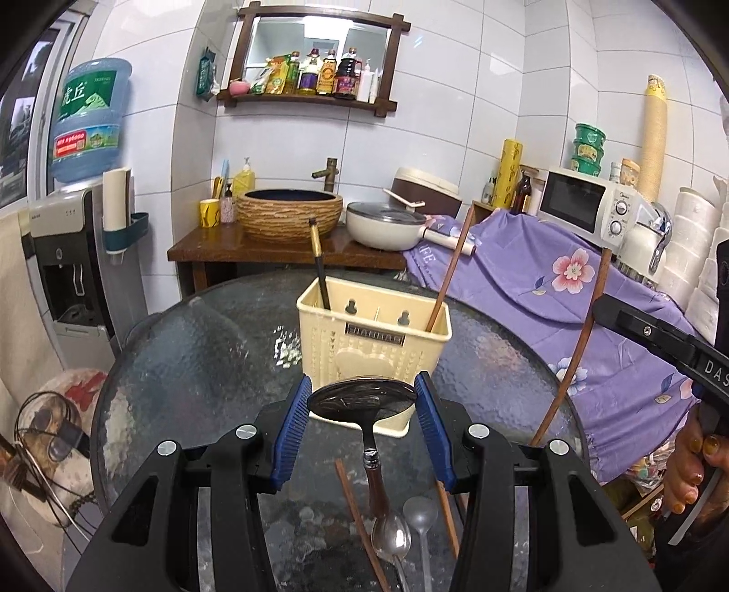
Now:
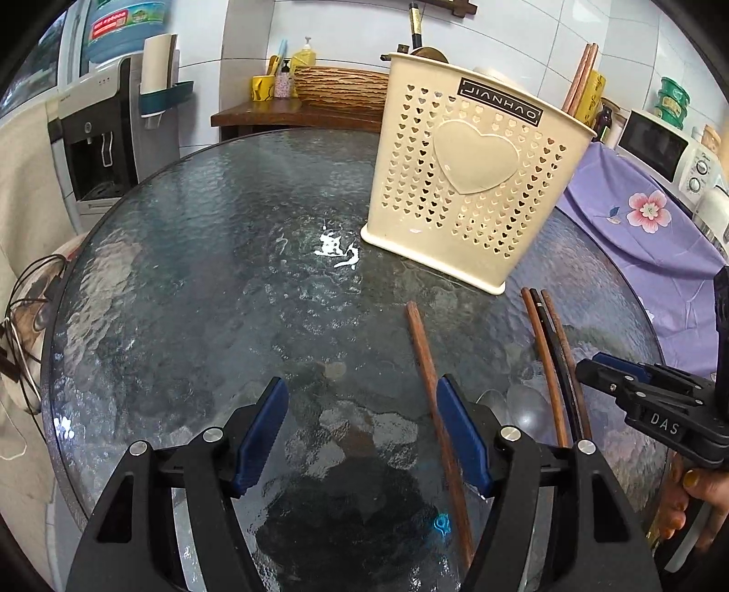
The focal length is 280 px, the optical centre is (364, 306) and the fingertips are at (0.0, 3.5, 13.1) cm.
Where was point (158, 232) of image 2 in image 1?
[148, 393]
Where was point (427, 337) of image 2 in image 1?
[350, 481]
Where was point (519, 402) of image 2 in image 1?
[414, 509]
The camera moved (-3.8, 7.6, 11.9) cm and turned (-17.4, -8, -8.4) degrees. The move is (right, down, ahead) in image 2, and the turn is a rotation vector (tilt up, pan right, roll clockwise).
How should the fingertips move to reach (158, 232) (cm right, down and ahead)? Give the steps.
Match in image 1: (148, 393)
Lens distortion: too large to triangulate
Depth ≈ 20.6 cm
Right of the camera ≈ -19.6 cm
Down from the camera ≈ -7.0 cm
Offset = (right, down, depth) - fingertips = (-19.6, -7.0, 20.6) - (0.0, 3.5, 13.1) = (-19.6, -10.5, 7.5) cm
Between the fingers? no
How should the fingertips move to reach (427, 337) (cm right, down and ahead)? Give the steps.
Match in image 1: (350, 481)
Lens distortion: too large to triangulate
Depth ≈ 17.8 cm
Right of the camera = (x - centre x) * depth / focal length = (427 - 364) * 17.8 / 280 = 4.0 cm
Down from the camera = (y - centre y) * depth / focal length = (337 - 306) * 17.8 / 280 = 2.0 cm
Offset = (right, down, depth) - fingertips = (4.0, 2.0, 17.8) - (0.0, 3.5, 13.1) = (4.0, -1.5, 4.7) cm
Between the fingers? no
